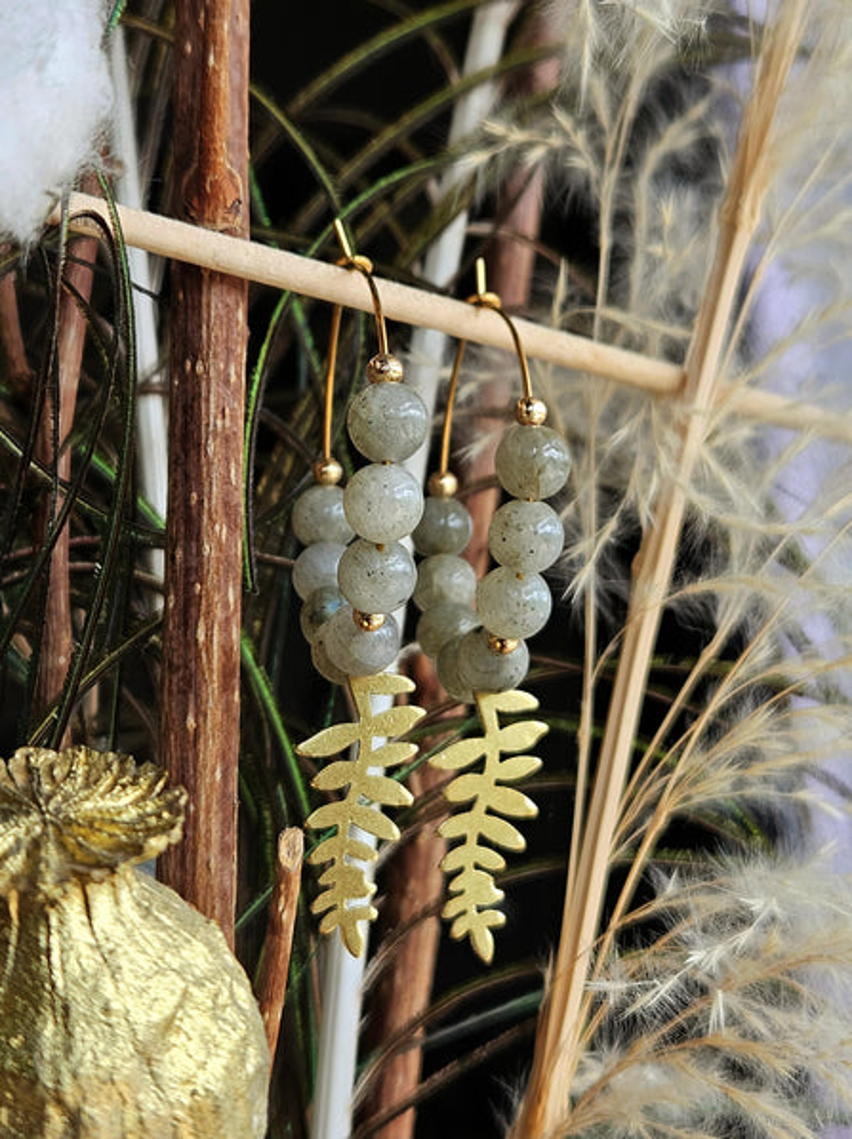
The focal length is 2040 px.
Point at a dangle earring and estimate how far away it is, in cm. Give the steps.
Location: (363, 619)
Edge pixels: (340, 229), (351, 951)
Size in pixels = √((351 − 340)² + (951 − 229)²) = 722 px
Actual size ≈ 6.0 cm
Distance = focal length × actual size / size in pixels = 2040 × 6.0 / 722 = 17.0 cm
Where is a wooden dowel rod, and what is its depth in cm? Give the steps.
Location: (391, 298)
Edge pixels: (71, 207), (677, 384)
Size in pixels = √((677 − 71)² + (384 − 207)²) = 631 px
Actual size ≈ 5.2 cm
Distance = focal length × actual size / size in pixels = 2040 × 5.2 / 631 = 16.8 cm
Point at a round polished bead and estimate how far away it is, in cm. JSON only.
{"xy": [384, 502], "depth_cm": 16.5}
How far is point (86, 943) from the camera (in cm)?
15.4
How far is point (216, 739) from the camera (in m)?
0.17
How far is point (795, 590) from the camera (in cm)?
19.3
